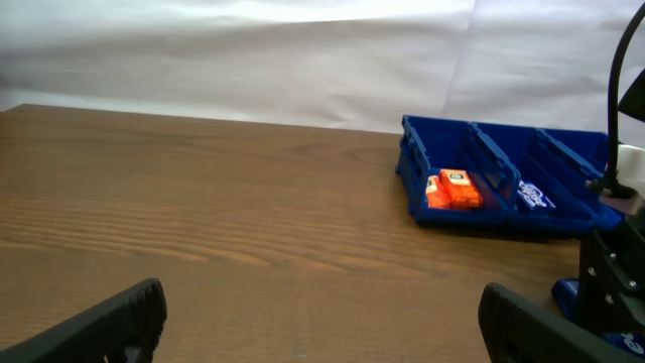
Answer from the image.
How far must the arm move sideways so the gripper is aligned with the tray seen at column 564, row 218, in inches? 11.3 in right.
From this vantage point, how far off is the tray seen at column 564, row 218, in inches? 15.6 in.
